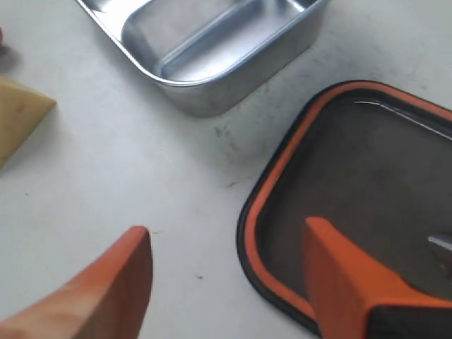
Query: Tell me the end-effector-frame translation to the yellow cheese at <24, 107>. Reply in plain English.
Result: Move 137 mm left, 20 mm up and 137 mm forward.
